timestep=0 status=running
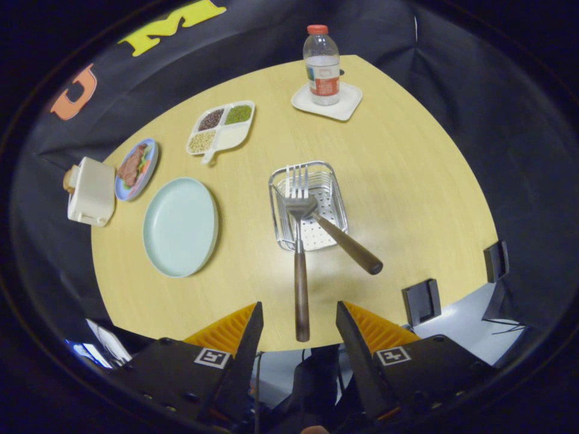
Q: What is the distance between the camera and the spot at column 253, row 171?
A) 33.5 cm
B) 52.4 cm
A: A
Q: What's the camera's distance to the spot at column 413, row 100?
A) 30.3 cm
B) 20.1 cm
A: A
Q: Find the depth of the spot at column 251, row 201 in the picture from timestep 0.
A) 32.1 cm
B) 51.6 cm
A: A
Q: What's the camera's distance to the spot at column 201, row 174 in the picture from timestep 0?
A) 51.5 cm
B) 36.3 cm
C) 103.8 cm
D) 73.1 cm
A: B
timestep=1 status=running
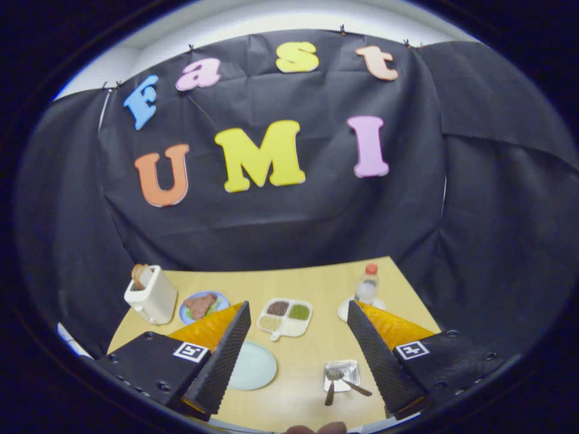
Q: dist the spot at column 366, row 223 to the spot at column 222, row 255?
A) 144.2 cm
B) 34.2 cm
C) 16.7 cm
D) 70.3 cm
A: D
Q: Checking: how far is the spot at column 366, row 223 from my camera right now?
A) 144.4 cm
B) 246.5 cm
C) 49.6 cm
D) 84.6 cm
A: D
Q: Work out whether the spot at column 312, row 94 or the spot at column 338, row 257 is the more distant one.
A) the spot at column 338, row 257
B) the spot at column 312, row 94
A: A
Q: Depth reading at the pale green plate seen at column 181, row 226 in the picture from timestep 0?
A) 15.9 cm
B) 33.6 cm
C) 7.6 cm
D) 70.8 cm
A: B
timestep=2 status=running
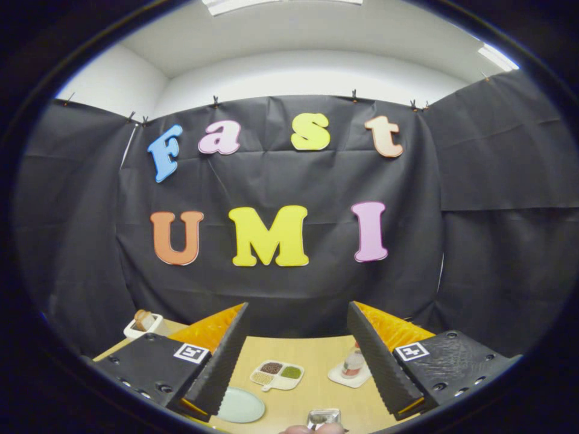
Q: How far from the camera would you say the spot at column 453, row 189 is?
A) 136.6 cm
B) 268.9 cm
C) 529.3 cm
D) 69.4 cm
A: D
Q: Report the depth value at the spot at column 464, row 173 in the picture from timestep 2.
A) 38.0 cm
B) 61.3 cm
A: B
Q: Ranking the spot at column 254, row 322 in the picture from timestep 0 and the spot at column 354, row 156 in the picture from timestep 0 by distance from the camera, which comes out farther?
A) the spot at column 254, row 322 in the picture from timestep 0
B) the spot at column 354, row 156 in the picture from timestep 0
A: B
